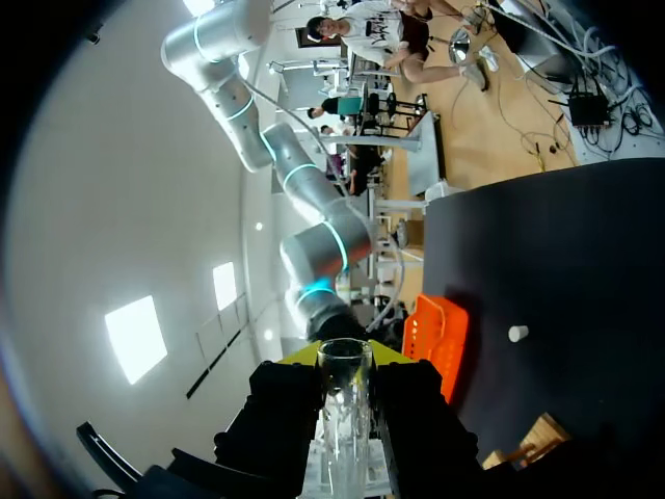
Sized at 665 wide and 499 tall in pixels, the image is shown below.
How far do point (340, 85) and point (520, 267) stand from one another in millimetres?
4345

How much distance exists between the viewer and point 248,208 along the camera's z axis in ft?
11.976

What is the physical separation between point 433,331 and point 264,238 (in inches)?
181.95

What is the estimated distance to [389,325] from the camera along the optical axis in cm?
191.0

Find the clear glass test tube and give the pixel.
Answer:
[343, 417]

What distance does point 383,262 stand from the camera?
1.753 m

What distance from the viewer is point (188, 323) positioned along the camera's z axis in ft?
6.307

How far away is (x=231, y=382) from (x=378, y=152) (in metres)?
4.874

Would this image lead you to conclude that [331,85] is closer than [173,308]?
No

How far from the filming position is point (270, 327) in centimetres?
477.5

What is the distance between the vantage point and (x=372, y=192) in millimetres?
1625

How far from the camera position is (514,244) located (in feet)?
0.848

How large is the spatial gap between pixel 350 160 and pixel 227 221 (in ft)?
9.074

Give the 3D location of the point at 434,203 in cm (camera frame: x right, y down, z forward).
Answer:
(24.1, -15.1, 53.8)

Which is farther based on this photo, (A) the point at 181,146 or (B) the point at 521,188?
(A) the point at 181,146

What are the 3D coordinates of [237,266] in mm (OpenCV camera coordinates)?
(-1775, 107, 3389)

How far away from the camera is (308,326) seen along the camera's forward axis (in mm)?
351

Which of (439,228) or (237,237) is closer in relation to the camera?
(439,228)
